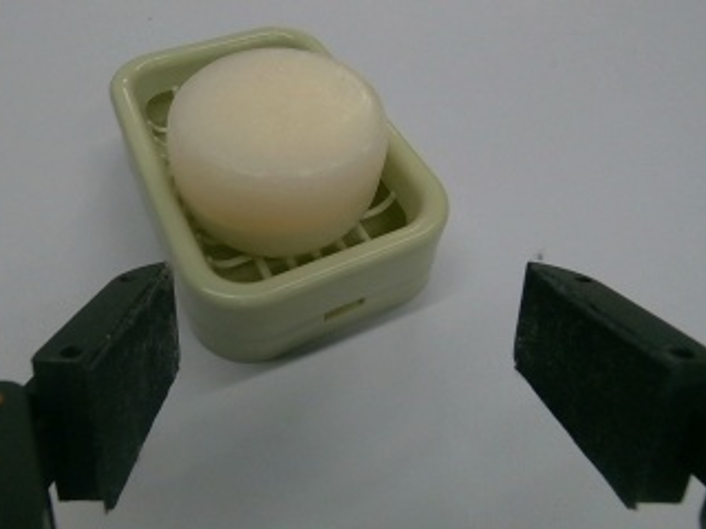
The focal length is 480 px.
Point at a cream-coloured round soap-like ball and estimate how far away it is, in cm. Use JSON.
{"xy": [276, 137], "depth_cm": 13.3}
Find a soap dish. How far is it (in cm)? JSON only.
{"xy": [265, 303], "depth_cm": 12.7}
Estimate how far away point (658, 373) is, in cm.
6.6
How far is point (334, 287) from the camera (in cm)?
13.4
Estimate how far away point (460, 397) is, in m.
0.144
